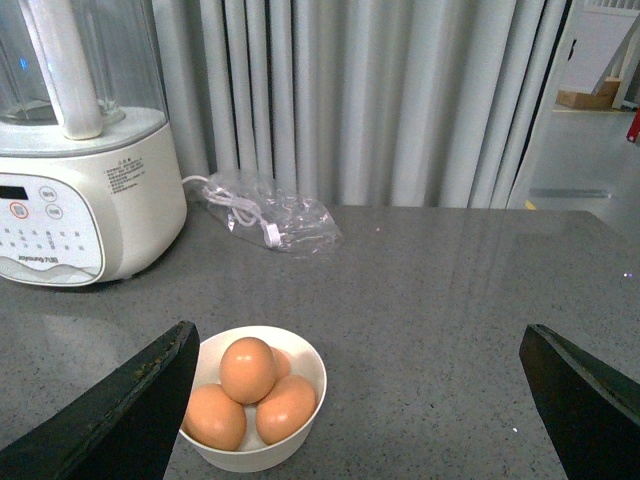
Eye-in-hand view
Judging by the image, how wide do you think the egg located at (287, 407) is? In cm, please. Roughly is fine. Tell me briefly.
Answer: 3 centimetres or so.
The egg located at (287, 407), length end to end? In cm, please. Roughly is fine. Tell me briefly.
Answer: Best guess, 5 centimetres.
